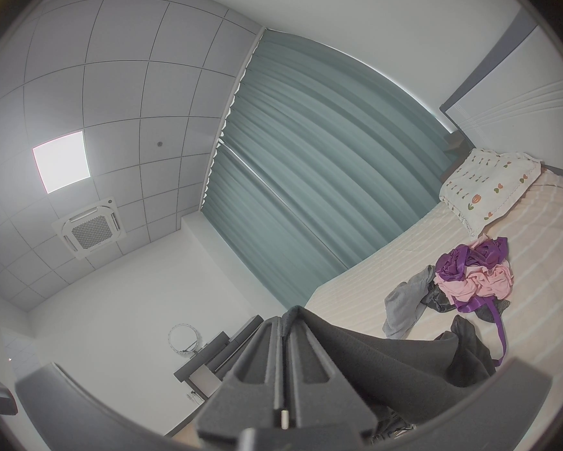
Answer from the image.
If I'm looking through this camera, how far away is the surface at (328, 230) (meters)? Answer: 1.886
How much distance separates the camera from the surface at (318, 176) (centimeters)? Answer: 173.3
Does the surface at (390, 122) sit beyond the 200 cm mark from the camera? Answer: no
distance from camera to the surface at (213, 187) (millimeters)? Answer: 2863
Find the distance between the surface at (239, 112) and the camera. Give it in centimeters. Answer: 197.9
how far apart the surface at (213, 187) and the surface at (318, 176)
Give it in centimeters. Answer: 198.3
